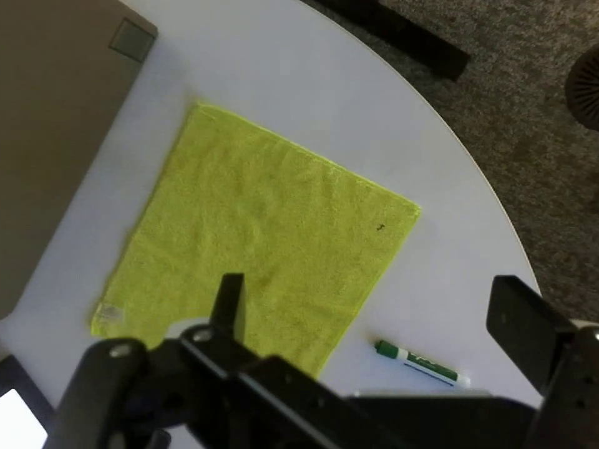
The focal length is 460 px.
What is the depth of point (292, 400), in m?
0.086
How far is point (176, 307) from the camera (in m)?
0.632
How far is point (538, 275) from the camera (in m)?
1.264
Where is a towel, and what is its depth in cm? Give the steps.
Pixel: (280, 225)
Opposite edges: (142, 213), (355, 316)
Apparent size = √((355 - 142)² + (316 - 213)²) = 237 px
Actual size ≈ 31.6 cm
Distance = focal length × actual size / apparent size = 460 × 31.6 / 237 = 61.3 cm
